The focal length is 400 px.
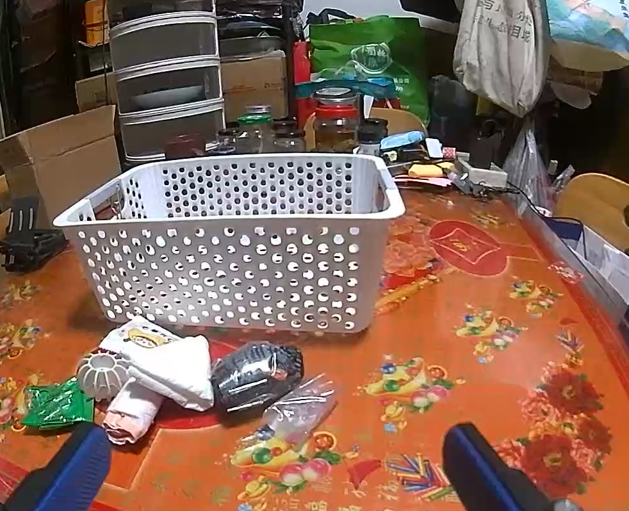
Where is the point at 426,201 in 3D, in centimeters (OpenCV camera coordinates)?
(20.2, -10.0, 68.5)

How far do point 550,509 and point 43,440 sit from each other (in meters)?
0.327

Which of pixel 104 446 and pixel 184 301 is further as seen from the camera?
pixel 184 301

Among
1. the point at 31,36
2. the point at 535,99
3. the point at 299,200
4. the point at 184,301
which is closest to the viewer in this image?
the point at 184,301

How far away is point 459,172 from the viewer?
2.472 feet

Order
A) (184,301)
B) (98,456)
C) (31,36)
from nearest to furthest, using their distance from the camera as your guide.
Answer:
(98,456) → (184,301) → (31,36)

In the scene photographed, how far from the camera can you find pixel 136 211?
17.73 inches

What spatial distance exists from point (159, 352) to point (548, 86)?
1.099 meters

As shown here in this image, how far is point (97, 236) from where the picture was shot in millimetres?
297

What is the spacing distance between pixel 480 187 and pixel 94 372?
722 mm

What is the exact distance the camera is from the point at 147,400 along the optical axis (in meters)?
0.246

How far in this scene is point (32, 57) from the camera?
99.3 centimetres

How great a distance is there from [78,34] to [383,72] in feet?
3.510

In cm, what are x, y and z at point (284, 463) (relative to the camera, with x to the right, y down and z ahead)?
(-1.8, 13.7, 23.3)

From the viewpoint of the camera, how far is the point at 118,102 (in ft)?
2.473

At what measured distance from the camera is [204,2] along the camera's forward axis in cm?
70.5

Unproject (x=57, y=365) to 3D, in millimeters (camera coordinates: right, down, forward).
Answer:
(-244, 99, 308)

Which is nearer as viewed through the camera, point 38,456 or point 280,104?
point 38,456

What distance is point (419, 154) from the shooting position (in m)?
0.786

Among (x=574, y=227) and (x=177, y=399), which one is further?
(x=574, y=227)

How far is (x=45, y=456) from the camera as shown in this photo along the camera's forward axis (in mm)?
218

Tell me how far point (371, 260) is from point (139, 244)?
0.187 m

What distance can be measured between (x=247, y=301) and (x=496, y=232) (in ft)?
1.433
